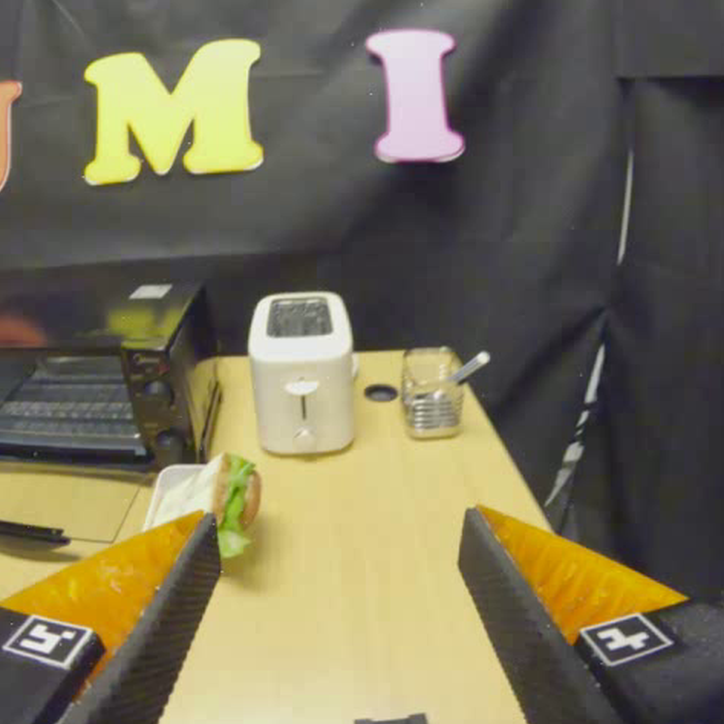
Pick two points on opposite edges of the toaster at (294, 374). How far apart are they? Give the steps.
Actual size ≈ 12.9 cm
Edges: (252, 379), (357, 367)
Size in pixels = √((357 - 252)² + (379 - 367)²) = 106 px
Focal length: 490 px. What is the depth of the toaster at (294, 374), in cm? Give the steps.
Distance from the camera = focal length × actual size / size in pixels = 490 × 12.9 / 106 = 59.6 cm
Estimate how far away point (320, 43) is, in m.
0.79
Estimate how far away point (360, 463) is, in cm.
60.5
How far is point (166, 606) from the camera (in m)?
0.09
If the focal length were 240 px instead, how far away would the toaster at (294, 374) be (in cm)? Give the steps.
Distance from the camera = focal length × actual size / size in pixels = 240 × 12.9 / 106 = 29.2 cm
